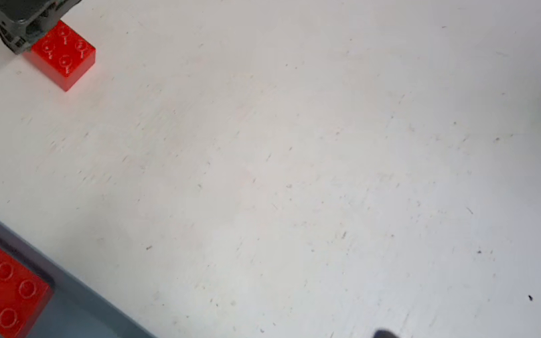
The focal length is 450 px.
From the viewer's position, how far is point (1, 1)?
0.19 metres

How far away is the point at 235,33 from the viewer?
346 mm

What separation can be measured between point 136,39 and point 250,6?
0.10 metres

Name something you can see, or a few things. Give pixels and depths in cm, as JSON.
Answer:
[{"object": "red square lego brick", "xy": [61, 55], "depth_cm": 28.2}]

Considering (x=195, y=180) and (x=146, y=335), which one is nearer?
(x=146, y=335)

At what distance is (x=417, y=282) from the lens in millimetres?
312

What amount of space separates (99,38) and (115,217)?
0.433ft

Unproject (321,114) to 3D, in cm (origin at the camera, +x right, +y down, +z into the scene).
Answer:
(3.3, -3.7, 33.8)

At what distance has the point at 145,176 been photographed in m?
0.29

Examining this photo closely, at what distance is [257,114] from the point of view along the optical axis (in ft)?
1.07

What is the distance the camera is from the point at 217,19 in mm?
347

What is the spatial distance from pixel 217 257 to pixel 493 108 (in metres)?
0.22

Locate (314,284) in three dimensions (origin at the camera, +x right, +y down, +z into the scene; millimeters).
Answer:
(22, 62, 296)

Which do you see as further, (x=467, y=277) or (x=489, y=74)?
(x=489, y=74)

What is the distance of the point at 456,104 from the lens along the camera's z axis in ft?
1.20

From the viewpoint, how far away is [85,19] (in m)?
0.32

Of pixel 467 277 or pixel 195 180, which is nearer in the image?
pixel 195 180

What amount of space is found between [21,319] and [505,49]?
382 millimetres
